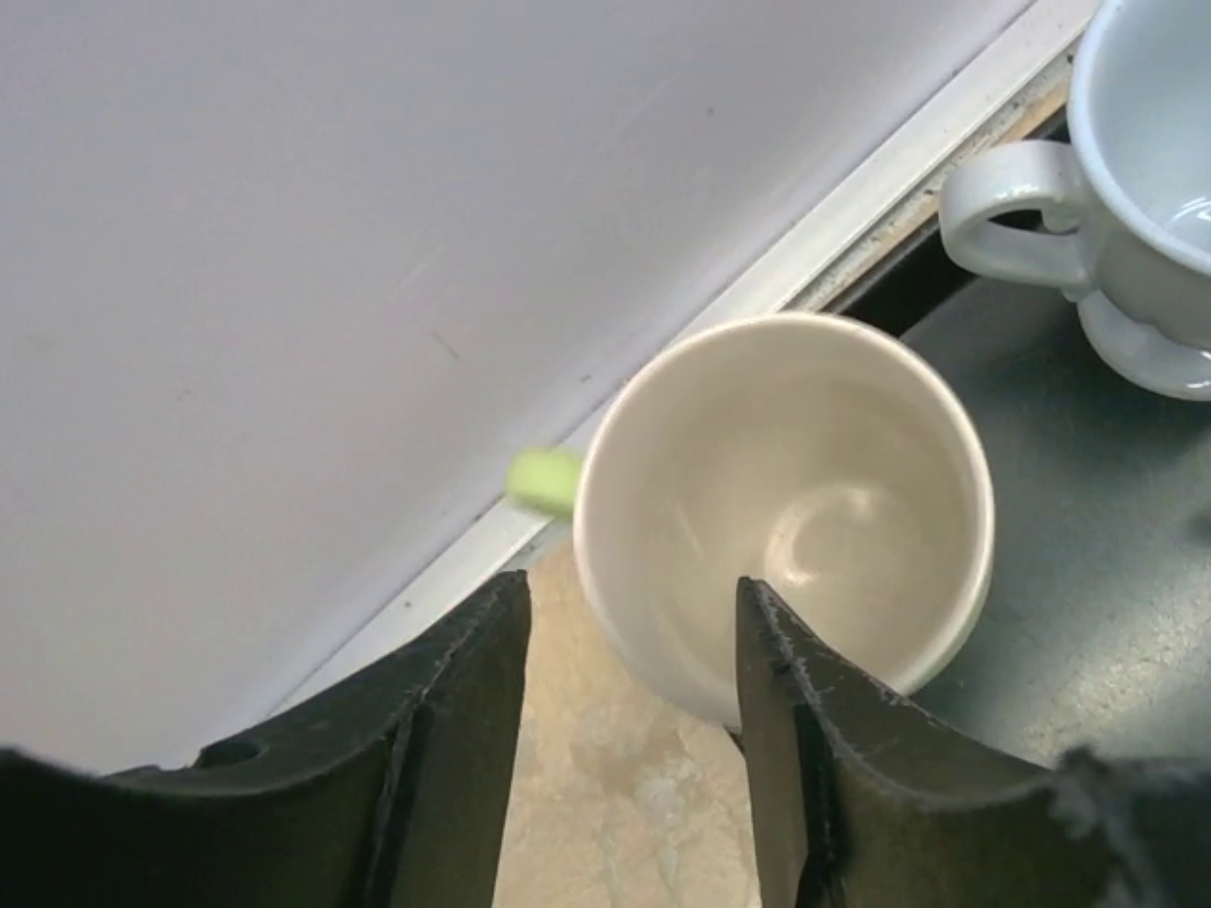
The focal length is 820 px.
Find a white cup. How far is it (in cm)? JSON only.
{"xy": [782, 468], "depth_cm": 19.4}
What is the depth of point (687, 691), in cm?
16.0
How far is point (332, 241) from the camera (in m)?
0.182
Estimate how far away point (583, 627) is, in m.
0.271
